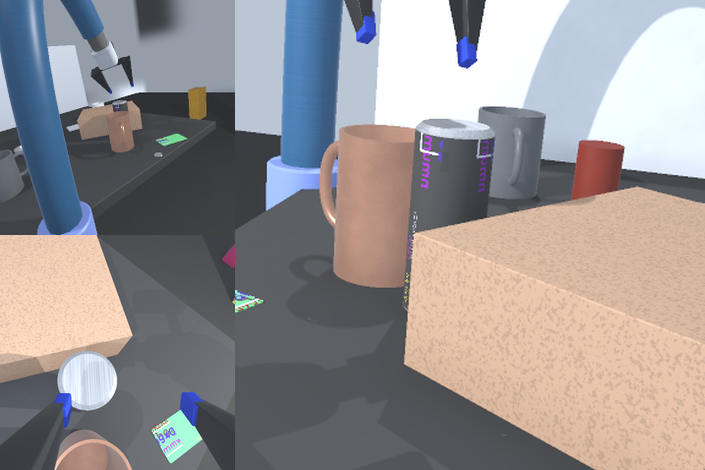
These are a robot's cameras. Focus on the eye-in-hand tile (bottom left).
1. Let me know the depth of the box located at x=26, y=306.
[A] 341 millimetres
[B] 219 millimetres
B
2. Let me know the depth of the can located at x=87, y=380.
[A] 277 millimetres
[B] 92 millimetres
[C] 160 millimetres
C
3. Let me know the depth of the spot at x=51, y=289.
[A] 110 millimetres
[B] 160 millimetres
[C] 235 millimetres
C
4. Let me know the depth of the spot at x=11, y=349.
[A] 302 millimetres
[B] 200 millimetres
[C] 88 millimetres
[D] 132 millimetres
B
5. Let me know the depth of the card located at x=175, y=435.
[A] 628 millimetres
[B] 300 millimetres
B
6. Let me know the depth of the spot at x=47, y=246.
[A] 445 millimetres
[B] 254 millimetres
B
